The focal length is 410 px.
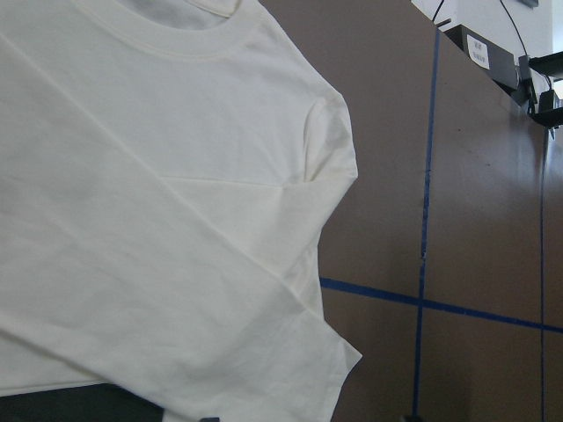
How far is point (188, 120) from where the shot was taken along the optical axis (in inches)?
12.89

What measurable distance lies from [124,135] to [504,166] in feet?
2.128

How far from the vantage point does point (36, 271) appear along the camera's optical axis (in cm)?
24.9

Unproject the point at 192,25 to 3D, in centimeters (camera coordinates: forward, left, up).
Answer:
(33.8, 7.4, 15.5)

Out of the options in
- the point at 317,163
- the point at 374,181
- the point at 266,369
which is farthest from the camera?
the point at 374,181

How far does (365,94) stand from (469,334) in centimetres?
36.9

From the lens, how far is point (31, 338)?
244 millimetres

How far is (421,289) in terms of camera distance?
1.692 ft

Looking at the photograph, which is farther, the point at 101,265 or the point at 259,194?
the point at 259,194

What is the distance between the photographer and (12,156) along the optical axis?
0.248 meters

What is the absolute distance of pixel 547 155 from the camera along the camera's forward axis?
854 mm

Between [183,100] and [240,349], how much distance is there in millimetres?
204

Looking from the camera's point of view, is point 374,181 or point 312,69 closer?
point 312,69

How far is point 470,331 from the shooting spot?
1.915 ft

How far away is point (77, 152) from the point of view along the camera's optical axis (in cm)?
27.1

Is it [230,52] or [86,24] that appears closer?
[86,24]

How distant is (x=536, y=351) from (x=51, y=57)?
0.838m

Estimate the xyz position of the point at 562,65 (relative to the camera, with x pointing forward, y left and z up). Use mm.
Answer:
(732, -505, 267)

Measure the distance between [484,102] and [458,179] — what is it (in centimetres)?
17.3

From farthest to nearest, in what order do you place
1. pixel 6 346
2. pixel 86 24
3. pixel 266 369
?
pixel 266 369 > pixel 86 24 > pixel 6 346

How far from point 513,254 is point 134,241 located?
25.59 inches

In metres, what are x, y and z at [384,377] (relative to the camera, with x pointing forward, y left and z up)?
(0.455, -0.114, -0.183)

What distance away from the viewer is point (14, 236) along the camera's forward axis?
0.244m
